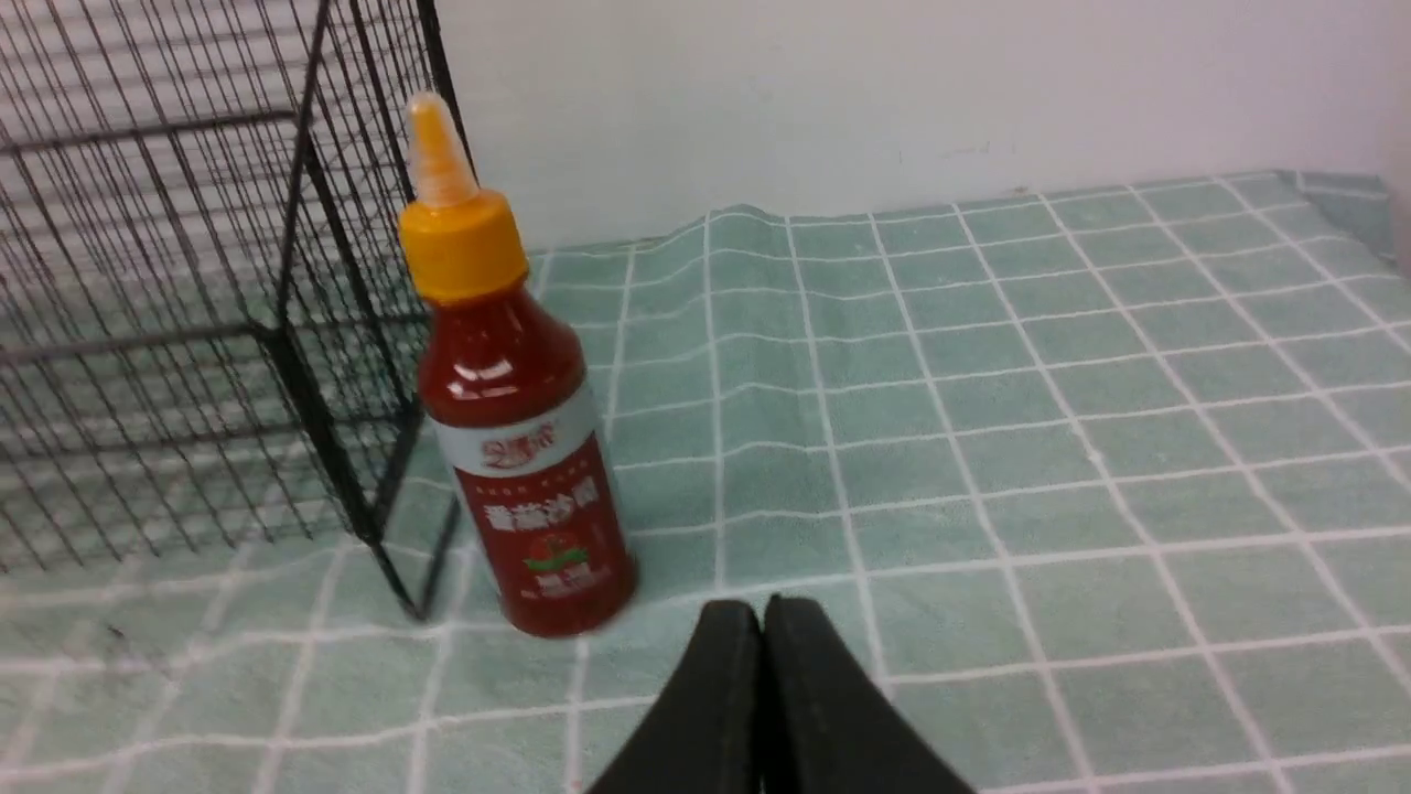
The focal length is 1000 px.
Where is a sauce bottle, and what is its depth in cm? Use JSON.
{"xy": [507, 398], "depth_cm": 29.0}
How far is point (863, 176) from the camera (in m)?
0.582
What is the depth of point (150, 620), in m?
0.375
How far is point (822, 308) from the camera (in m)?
0.502
